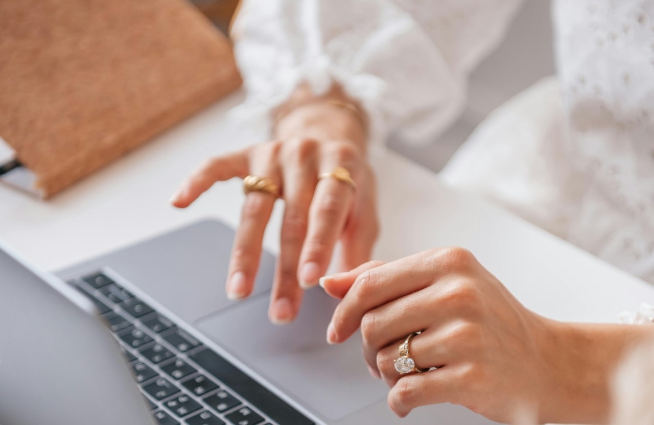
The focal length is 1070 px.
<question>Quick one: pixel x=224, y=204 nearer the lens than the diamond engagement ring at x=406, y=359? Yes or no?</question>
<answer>no</answer>
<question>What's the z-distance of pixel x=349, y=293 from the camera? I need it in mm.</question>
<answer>562 mm</answer>
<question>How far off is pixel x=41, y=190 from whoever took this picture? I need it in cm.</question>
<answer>79.1 cm</answer>
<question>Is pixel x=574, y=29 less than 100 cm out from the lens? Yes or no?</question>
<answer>yes</answer>
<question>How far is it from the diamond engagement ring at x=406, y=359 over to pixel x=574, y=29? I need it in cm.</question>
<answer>35.0 cm</answer>
